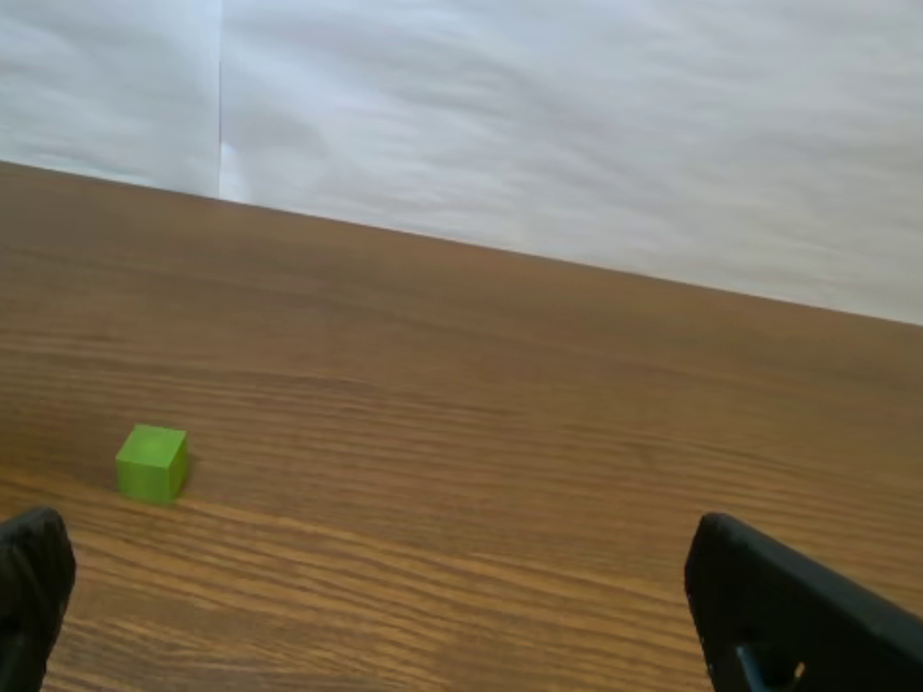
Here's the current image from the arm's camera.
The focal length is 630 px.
Planning a pinch grasp on the green cube: how wide is it? Reply in plain English.
Answer: Just about 3.5 centimetres.
